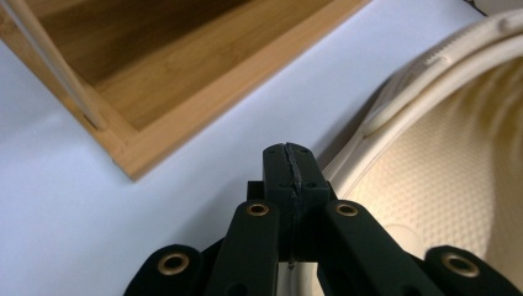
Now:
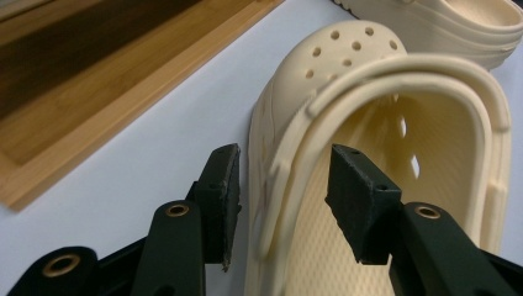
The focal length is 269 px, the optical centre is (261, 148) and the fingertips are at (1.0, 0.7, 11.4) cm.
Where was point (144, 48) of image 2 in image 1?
[253, 16]
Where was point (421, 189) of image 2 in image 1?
out of view
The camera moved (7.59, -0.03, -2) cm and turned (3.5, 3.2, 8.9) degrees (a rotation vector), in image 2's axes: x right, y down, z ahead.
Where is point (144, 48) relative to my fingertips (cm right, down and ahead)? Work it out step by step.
Match in image 1: (253, 16)
Lens distortion: small
Without the rotation = (253, 16) rotated by (-3.5, -3.2, -8.9) degrees = (220, 39)
Disparity in x = 220 − 144 = 76 px
Pixels from centre = 220 − 261 = -41 px
Depth = (focal length × move right − pixels from centre × move ahead) ÷ disparity = (269 × 7.59 − (-41) × (-2)) ÷ 76 = (2041.71 − 82) ÷ 76 = 1959.71 ÷ 76 = 25.8 cm
Right of the camera = (x − centre x) × depth ÷ focal length = (144 − 261) × 25.8 ÷ 269 = -11.2 cm
Down from the camera = (y − centre y) × depth ÷ focal length = (48 − 148) × 25.8 ÷ 269 = -9.6 cm
Offset = (right, down, depth) − fingertips = (-11.2, -9.6, 25.8) − (1.0, 0.7, 11.4) = (-12.2, -10.3, 14.4) cm
Would the fingertips close on that exact spot? no
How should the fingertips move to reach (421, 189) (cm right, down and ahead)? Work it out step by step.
Match in image 1: out of view, so can't triangulate
Depth ≈ 16.2 cm
Right of the camera = (x − centre x) × depth ÷ focal length = (421 − 261) × 16.2 ÷ 269 = 9.6 cm
Down from the camera = (y − centre y) × depth ÷ focal length = (189 − 148) × 16.2 ÷ 269 = 2.5 cm
Offset = (right, down, depth) − fingertips = (9.6, 2.5, 16.2) − (1.0, 0.7, 11.4) = (8.6, 1.8, 4.8) cm
Would the fingertips close on that exact spot? no
